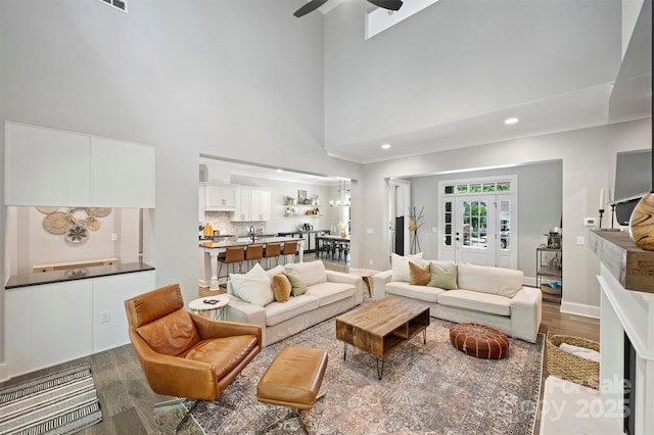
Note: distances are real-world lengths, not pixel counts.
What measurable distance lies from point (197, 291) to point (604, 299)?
14.2ft

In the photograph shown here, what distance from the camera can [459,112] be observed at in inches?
153

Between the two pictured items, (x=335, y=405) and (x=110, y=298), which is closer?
(x=335, y=405)

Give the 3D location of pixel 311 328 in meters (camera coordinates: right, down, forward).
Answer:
(-0.21, 1.50, 3.69)

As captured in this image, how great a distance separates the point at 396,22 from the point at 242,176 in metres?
6.34

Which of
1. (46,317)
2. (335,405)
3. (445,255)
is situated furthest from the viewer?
(445,255)

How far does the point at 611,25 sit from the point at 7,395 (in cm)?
674

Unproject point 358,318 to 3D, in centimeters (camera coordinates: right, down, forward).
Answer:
(34, 109, 295)

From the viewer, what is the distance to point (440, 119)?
4.07m

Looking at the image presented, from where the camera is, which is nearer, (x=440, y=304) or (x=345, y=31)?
(x=440, y=304)

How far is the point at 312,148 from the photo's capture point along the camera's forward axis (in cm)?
554

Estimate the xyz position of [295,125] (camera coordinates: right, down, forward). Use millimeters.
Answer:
(-596, -1769, 5211)

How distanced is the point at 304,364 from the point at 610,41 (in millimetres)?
4407

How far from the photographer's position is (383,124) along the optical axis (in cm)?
470

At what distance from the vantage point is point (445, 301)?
3.81m

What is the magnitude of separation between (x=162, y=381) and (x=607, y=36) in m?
5.20

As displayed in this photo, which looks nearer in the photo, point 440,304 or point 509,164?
point 440,304

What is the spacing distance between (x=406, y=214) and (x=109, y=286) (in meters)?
6.52

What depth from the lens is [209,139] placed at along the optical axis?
4.08 meters

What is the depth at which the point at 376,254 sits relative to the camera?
262 inches

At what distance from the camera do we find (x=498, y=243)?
624cm

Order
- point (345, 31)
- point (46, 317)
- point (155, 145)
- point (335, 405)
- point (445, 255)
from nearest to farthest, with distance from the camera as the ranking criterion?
point (335, 405)
point (46, 317)
point (155, 145)
point (345, 31)
point (445, 255)

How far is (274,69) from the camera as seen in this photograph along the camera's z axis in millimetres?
4883
